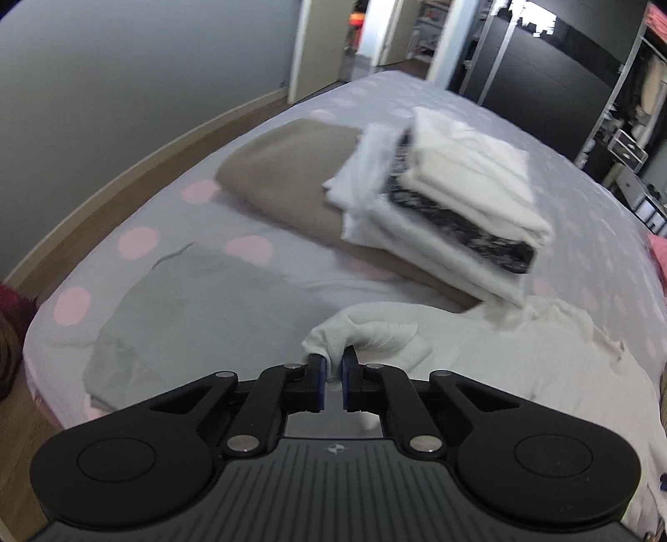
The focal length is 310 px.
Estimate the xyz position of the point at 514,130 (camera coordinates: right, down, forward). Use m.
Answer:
(0.795, -0.691, 1.144)

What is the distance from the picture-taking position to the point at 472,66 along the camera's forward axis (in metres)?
1.635

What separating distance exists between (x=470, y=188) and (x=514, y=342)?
0.269 m

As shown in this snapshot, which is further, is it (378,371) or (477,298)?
(477,298)

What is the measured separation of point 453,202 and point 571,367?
412mm

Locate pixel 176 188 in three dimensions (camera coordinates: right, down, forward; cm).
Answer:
(-27.9, -16.6, 48.4)

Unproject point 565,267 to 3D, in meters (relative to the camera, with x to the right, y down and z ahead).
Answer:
(0.563, -0.043, 0.634)

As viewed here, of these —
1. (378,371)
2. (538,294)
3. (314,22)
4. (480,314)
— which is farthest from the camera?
(314,22)

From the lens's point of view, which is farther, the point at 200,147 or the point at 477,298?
the point at 200,147

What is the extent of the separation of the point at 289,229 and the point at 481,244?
27.9cm

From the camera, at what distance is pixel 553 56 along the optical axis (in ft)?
4.252

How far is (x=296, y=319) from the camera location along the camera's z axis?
342 millimetres

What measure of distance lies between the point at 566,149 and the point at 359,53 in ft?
6.789

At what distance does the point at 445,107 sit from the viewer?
1030 millimetres

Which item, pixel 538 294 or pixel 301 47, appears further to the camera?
pixel 301 47

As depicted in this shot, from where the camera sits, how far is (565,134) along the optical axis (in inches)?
64.00

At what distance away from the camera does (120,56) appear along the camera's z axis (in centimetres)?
77.7

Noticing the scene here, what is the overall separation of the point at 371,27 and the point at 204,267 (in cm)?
307.5

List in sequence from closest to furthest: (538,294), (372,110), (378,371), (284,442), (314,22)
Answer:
(284,442) < (378,371) < (538,294) < (372,110) < (314,22)

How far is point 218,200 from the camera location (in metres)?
0.484

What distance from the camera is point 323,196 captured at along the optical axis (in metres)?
0.471

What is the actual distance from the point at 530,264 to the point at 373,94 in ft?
2.798

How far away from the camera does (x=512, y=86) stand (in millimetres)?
1594
